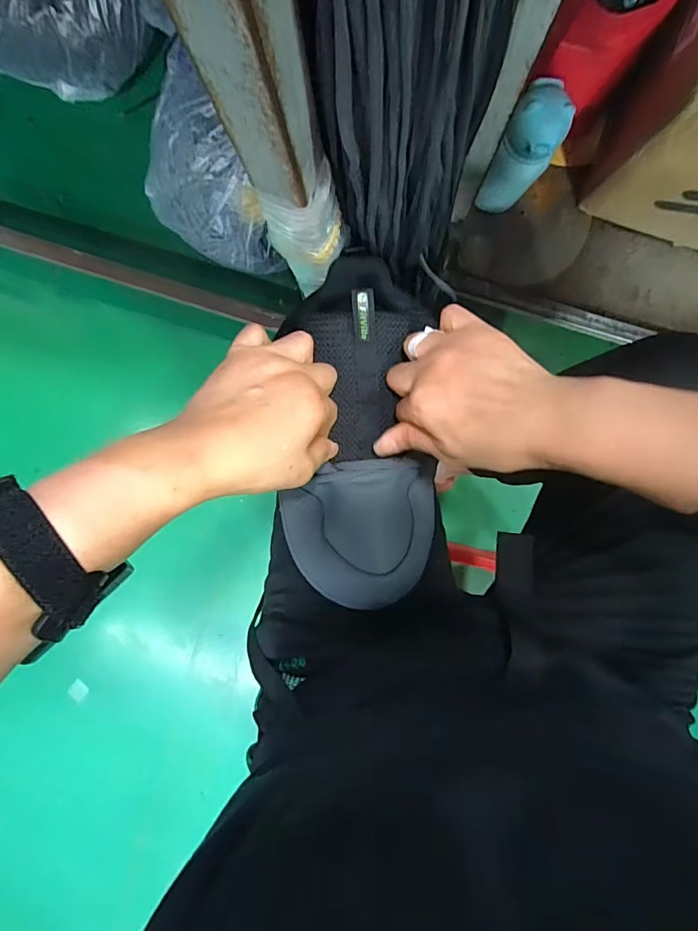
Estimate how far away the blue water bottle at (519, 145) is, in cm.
56.3
